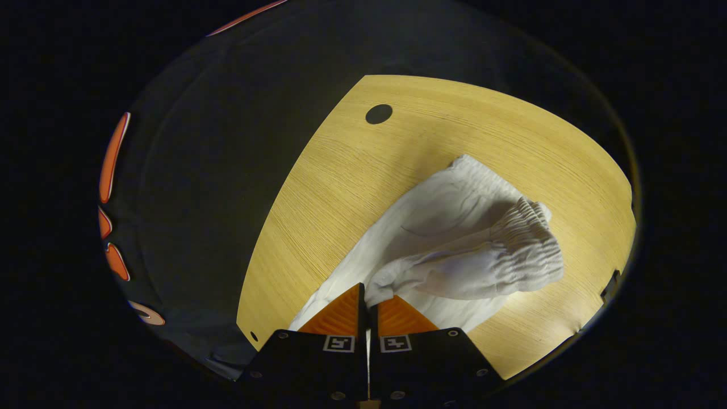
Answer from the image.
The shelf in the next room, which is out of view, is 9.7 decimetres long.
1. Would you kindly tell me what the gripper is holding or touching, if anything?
The gripper's fingers appear to be pinching a piece of whitish fabric.
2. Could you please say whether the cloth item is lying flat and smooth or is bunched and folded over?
Bunched and folded over
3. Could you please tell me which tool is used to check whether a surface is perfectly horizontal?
A spirit level
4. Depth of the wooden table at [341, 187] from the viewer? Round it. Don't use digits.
Thirty-one centimetres
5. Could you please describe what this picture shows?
A wide-angle view from a gripper with orange and black fingers shows a pale fabric item with a gathered, elasticated edge on a light wooden table against a dark background.
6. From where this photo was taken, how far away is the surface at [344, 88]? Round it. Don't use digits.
Thirty-eight centimetres
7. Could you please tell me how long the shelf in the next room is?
9.7 decimetres
